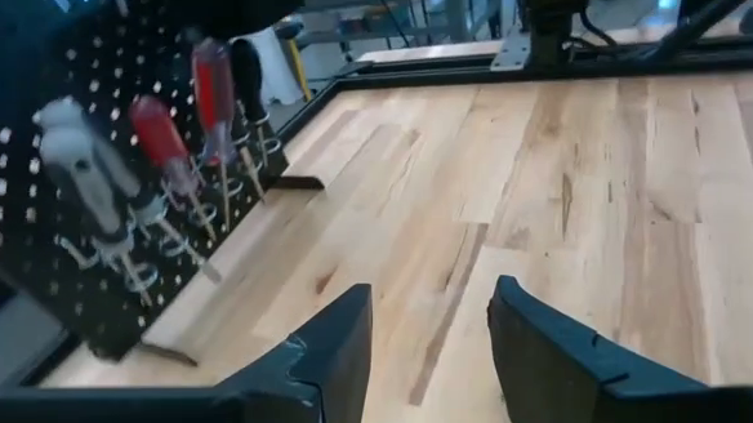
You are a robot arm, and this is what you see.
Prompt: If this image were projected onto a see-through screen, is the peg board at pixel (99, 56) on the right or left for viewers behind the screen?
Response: right

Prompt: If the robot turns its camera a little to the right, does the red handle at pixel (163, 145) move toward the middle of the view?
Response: no

